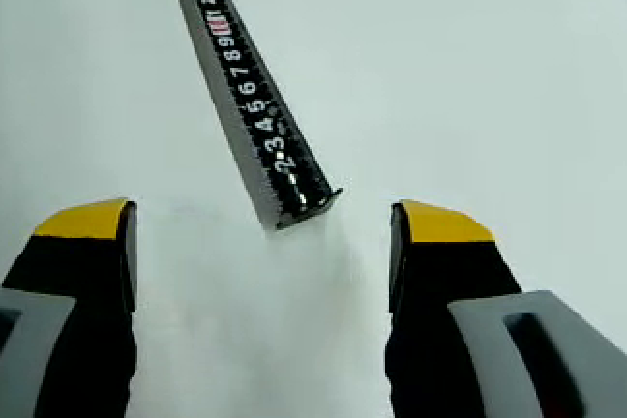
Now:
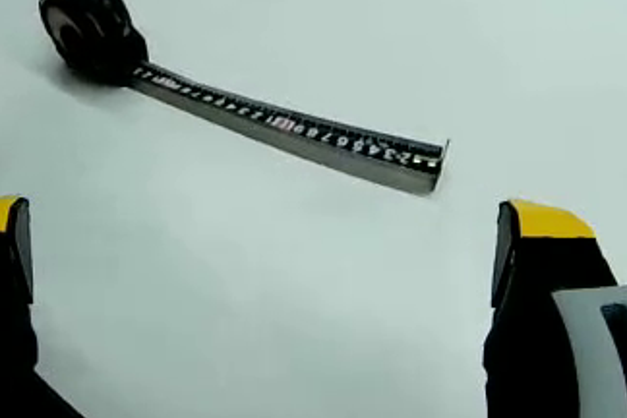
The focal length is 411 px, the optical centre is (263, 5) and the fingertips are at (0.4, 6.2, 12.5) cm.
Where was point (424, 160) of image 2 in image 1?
[300, 186]
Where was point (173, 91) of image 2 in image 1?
out of view
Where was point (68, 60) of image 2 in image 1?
out of view
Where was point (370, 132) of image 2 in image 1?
[282, 104]
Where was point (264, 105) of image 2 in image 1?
out of view
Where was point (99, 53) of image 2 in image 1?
out of view
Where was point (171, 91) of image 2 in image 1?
out of view
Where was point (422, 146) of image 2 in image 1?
[314, 170]
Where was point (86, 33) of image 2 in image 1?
out of view
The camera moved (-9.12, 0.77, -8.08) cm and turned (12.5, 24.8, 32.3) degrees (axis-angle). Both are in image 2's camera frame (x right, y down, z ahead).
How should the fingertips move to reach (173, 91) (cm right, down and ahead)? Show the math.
In image 1: out of view, so can't triangulate
Estimated depth ≈ 28.4 cm
Right of the camera ≈ -6.5 cm
Down from the camera ≈ 6.2 cm
Offset = (right, down, depth) - fingertips = (-6.5, 6.2, 28.4) - (0.4, 6.2, 12.5) = (-6.9, 0.0, 15.9) cm
Would closing now pinch that exact spot? no
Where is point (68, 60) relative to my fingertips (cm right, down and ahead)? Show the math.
In image 1: out of view, so can't triangulate
Estimated depth ≈ 32.2 cm
Right of the camera ≈ -16.7 cm
Down from the camera ≈ 4.8 cm
Offset = (right, down, depth) - fingertips = (-16.7, 4.8, 32.2) - (0.4, 6.2, 12.5) = (-17.1, -1.4, 19.7) cm
Would closing now pinch that exact spot? no
